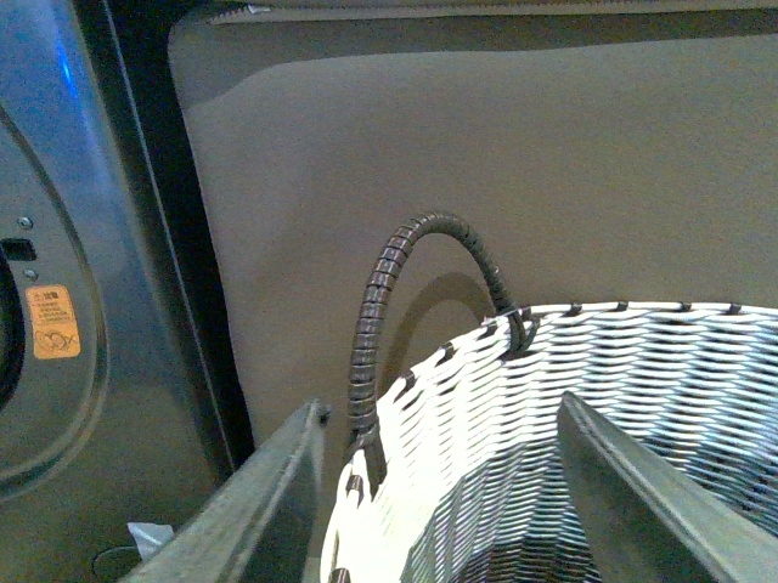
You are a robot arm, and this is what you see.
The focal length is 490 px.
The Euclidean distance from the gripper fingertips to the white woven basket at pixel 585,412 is 0.03 metres.
